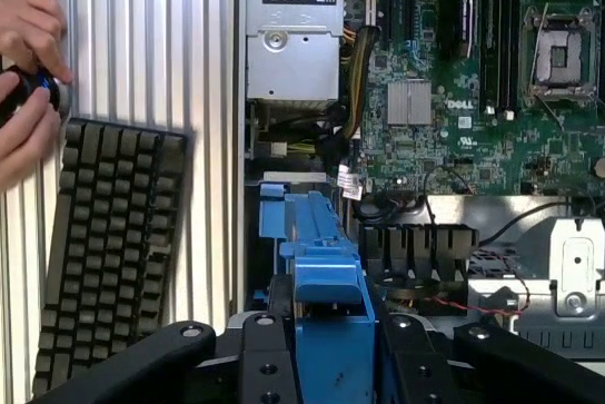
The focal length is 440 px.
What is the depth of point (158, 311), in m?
0.447
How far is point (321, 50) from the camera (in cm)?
30.0
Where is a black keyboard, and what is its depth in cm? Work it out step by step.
Location: (120, 193)
Edges: (50, 256), (166, 272)
Apparent span = √((166 - 50)² + (272 - 256)²) = 117 px
Real span ≈ 11.9 cm
Distance = focal length × real span / apparent span = 440 × 11.9 / 117 = 44.8 cm
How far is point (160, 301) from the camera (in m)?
0.447
